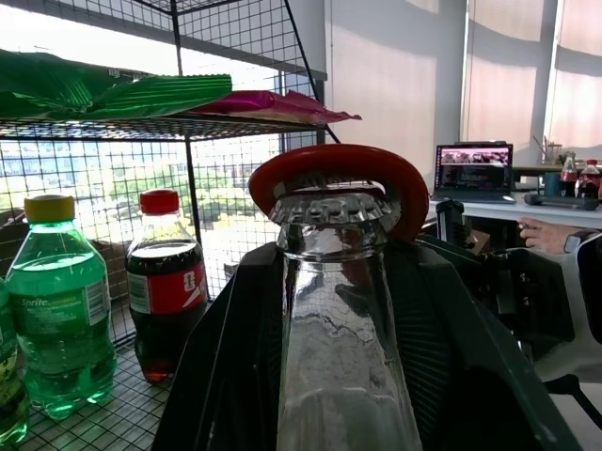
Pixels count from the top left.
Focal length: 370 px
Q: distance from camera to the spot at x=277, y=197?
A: 8.9 cm
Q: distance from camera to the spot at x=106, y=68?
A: 15.4 cm
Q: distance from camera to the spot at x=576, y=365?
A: 15.6 cm
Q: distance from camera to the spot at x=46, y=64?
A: 13.3 cm
